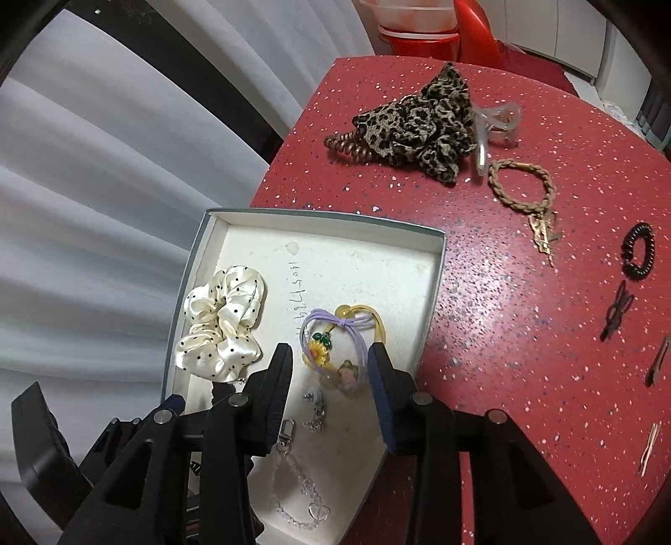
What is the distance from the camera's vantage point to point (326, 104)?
0.248 meters

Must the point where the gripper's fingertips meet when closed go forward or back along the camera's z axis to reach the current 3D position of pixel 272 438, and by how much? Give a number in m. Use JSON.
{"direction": "back", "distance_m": 0.058}

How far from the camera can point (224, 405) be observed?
0.236 feet

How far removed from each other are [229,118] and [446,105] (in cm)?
42.4

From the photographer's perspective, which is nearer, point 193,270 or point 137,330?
point 193,270

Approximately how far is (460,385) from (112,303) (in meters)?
0.400

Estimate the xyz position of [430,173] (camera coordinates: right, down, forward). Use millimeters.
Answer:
(79, -87, 176)

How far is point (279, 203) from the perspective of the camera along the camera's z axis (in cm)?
23.4

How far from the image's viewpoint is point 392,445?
6.7cm

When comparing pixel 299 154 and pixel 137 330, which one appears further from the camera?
pixel 137 330

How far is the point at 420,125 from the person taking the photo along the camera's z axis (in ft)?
0.530

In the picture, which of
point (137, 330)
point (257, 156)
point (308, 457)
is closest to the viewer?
point (308, 457)

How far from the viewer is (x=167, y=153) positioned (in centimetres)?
28.3

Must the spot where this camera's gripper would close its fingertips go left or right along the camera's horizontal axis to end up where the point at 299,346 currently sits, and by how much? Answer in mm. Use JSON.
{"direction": "left", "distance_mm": 23}

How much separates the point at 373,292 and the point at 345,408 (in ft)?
0.278

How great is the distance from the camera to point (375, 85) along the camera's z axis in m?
0.228

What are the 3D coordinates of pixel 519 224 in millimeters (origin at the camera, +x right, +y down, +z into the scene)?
(140, -45, 147)

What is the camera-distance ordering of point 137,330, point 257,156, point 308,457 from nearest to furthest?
point 308,457 < point 137,330 < point 257,156

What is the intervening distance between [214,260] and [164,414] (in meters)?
0.202

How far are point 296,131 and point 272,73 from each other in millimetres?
256

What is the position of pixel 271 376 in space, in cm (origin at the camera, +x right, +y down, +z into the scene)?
(-2.1, 3.4, 9.2)

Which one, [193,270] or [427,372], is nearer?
[427,372]

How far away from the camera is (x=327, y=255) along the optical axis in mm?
197

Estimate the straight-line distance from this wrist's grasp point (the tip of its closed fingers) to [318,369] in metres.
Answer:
0.056

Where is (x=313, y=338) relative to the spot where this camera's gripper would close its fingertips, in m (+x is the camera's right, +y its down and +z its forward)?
(-0.011, 0.001, 0.052)

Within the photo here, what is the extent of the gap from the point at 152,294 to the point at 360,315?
0.337 meters

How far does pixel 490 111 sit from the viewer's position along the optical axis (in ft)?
0.474
